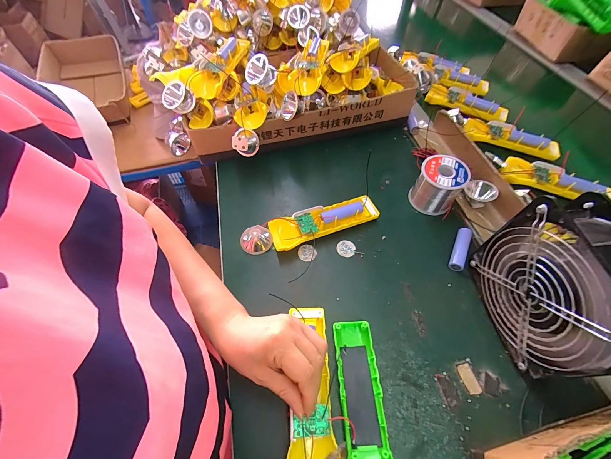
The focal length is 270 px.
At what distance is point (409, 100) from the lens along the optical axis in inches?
19.32

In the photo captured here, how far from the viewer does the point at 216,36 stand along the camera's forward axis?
1.869 ft

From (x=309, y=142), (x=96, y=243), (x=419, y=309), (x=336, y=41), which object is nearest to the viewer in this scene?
(x=96, y=243)

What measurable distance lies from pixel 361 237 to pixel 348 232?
2.0 centimetres

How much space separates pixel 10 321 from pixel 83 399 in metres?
0.05

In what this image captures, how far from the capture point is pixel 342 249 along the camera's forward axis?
39.1 centimetres

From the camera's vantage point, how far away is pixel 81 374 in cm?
13.2

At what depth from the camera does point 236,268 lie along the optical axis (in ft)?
1.26

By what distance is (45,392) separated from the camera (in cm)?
12.5

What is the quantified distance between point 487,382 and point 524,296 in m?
0.10

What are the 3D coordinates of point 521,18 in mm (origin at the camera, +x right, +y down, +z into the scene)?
(587, -572, 725)

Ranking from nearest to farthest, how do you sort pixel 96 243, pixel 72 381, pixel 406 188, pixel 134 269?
pixel 72 381
pixel 96 243
pixel 134 269
pixel 406 188

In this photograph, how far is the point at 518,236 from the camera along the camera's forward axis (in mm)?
277

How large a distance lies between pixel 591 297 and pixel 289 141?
438 millimetres

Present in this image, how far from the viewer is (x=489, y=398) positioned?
0.29m

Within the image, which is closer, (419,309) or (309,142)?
(419,309)

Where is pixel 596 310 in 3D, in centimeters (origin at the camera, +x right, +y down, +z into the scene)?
(23.1, 6.4, 21.2)

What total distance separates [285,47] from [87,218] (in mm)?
573

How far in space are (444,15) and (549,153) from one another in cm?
85.9

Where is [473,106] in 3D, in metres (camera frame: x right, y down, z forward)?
(0.345, -0.254, 0.552)

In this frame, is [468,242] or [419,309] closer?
[419,309]

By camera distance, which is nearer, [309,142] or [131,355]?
[131,355]

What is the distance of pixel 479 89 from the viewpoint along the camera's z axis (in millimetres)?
600
